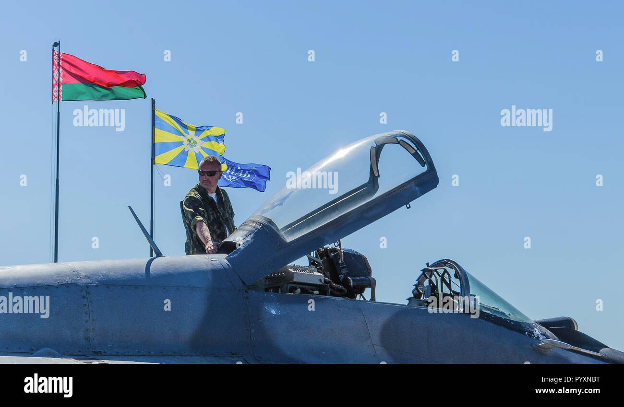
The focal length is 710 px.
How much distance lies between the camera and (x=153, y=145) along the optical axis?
68.8ft

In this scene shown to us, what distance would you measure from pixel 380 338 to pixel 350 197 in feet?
4.54

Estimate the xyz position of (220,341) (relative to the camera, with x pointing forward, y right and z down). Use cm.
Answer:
(575, -74, 111)

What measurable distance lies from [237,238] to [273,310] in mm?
778

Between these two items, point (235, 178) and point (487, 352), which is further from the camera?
point (235, 178)

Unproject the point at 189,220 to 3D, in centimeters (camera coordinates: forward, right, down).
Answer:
(700, -120, 17)

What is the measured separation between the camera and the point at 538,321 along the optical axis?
25.4 feet

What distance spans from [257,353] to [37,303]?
1743mm

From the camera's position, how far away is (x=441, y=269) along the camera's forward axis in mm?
7258

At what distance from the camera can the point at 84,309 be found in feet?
17.9

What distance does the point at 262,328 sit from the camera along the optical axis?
19.3 feet

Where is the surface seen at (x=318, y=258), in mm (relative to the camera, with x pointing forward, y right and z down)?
(7445, 62, 570)

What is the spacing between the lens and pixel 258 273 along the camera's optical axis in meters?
6.13

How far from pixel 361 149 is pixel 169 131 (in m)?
15.3

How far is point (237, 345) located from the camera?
5.79 metres

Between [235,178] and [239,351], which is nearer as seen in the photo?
[239,351]

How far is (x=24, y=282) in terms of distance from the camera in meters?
5.54

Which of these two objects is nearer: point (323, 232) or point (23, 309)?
point (23, 309)

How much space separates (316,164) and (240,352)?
222 centimetres

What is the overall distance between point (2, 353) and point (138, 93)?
15.6 meters

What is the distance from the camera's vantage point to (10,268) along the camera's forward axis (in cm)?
580
